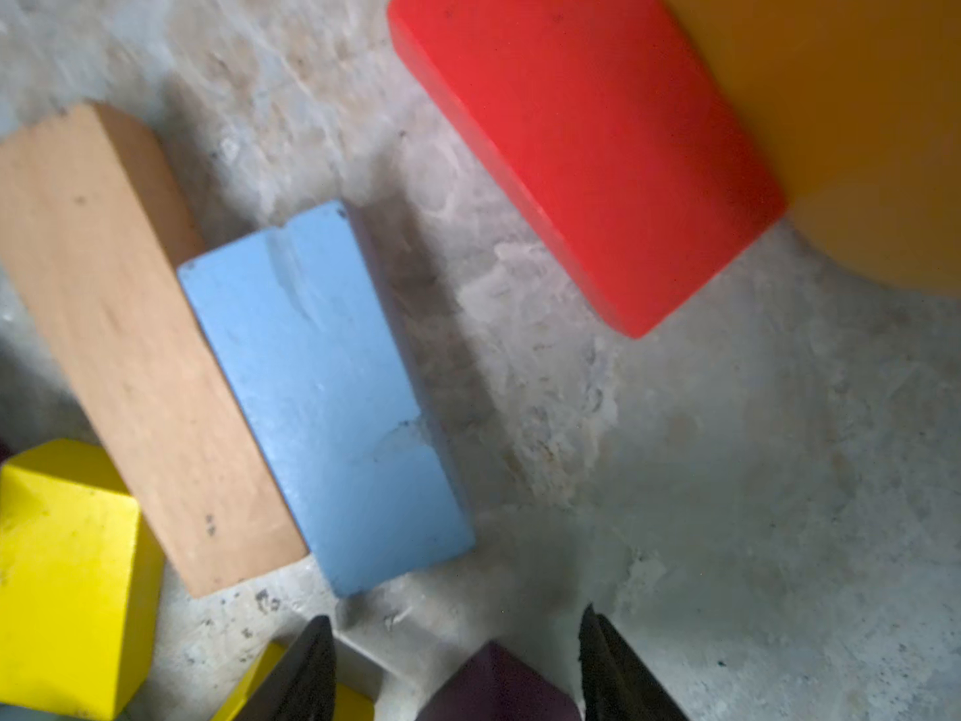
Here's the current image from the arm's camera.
Projected onto the approach axis, the distance from the fingertips to the blue block at (285,294) comes to 5 mm.
On the wrist cam picture, the blue block at (285,294) is away from where the fingers aim, vertically, by 69 mm up.
From the hand's current position, the blue block at (285,294) is to the left.
